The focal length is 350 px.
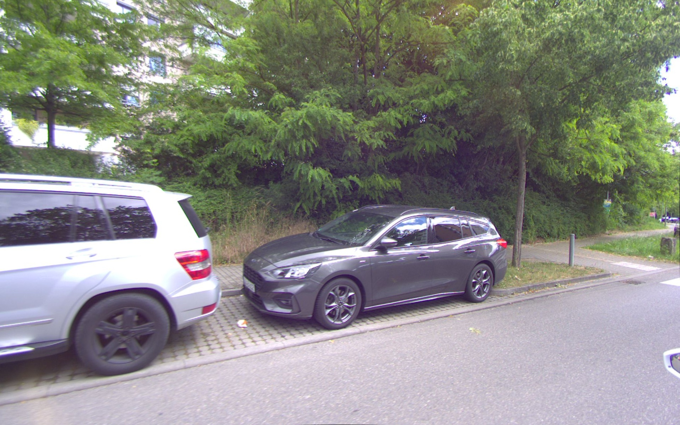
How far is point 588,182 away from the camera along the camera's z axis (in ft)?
60.1

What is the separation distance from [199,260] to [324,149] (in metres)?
6.26

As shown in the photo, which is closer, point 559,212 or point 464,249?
point 464,249

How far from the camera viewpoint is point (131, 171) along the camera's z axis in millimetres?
8275

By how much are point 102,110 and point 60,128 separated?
18025 mm

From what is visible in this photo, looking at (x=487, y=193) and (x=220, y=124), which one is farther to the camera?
(x=487, y=193)

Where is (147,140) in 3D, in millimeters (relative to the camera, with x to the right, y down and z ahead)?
(-4747, -1736, 8471)

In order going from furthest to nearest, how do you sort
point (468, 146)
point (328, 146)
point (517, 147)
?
point (468, 146) → point (328, 146) → point (517, 147)

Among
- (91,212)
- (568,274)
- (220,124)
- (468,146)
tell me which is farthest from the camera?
(468,146)

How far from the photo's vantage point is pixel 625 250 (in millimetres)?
11824

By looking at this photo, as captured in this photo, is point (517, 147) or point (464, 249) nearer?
point (464, 249)

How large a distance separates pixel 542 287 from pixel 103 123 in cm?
947

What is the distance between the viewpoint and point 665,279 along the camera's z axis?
7.93 meters

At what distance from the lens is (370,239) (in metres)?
4.64

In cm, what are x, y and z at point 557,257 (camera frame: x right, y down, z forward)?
(610, 115, 988)

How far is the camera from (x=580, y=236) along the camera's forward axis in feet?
53.7

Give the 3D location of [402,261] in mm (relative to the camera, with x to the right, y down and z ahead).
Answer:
(830, 616, 4841)

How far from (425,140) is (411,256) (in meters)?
4.42

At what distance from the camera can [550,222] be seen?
1518 cm

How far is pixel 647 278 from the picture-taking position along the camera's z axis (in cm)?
786

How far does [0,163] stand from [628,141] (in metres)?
19.9

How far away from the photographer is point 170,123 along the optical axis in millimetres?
8985

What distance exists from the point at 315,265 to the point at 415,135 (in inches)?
255
